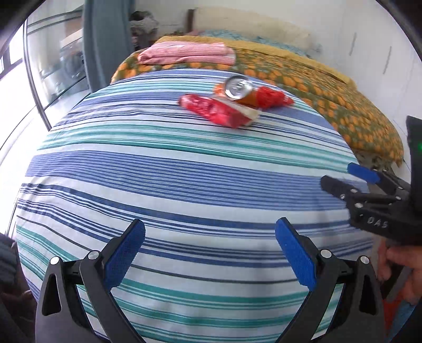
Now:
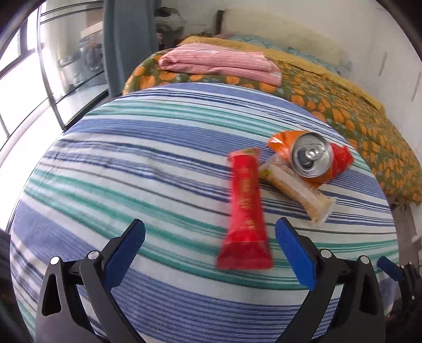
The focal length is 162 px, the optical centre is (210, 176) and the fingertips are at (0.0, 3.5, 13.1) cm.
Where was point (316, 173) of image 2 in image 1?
[241, 96]
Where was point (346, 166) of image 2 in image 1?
[280, 102]
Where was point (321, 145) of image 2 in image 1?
[243, 81]
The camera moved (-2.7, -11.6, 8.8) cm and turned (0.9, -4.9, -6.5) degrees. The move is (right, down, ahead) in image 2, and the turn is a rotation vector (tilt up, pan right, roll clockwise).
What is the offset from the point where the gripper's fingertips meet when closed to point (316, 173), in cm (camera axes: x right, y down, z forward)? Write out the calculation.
Match in image 1: (241, 96)
Lens distortion: too large to triangulate
Depth by eye ≈ 14.5 cm
Right of the camera ≈ 11.3 cm
Down from the camera ≈ -0.4 cm
Offset = (right, down, depth) − fingertips = (11.3, -0.4, 14.5) − (0.0, 3.5, 13.1) = (11.3, -3.9, 1.4) cm
If I closed now, would that point be between the fingertips? no
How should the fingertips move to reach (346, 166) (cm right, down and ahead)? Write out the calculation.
Match in image 1: (280, 102)
Lens distortion: too large to triangulate
Depth by eye ≈ 18.6 cm
Right of the camera ≈ 21.2 cm
Down from the camera ≈ -1.6 cm
Offset = (right, down, depth) − fingertips = (21.2, -1.6, 18.6) − (0.0, 3.5, 13.1) = (21.2, -5.1, 5.5) cm
If I closed now, would that point be between the fingertips? no
